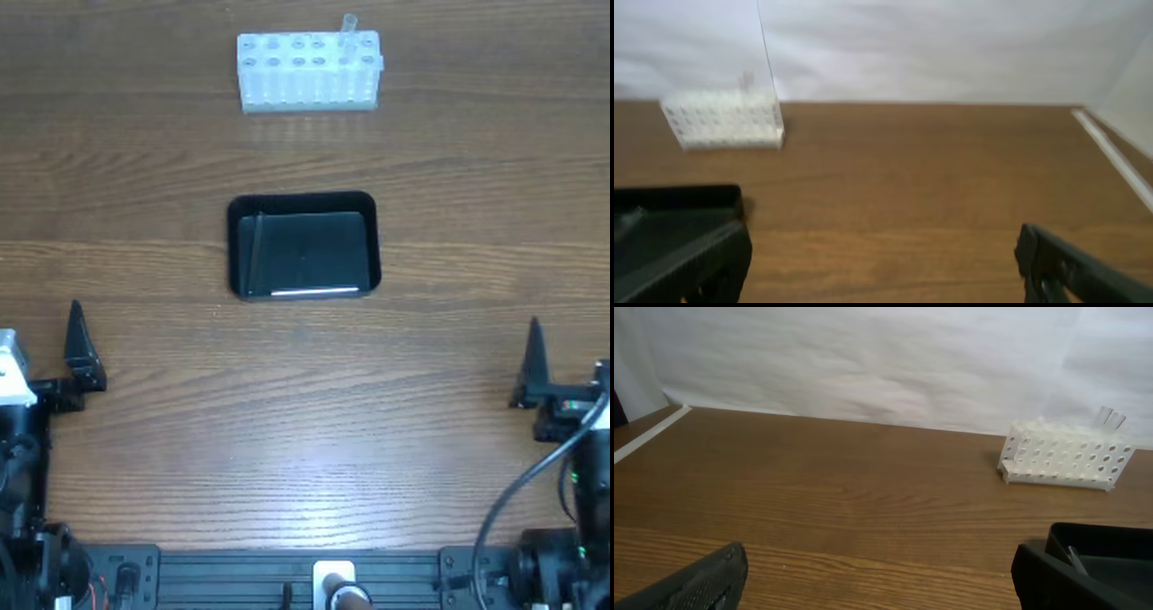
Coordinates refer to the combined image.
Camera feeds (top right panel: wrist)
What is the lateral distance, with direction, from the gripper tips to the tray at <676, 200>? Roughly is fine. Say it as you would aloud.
left by eleven inches

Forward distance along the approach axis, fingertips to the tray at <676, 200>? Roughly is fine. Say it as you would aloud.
nine inches

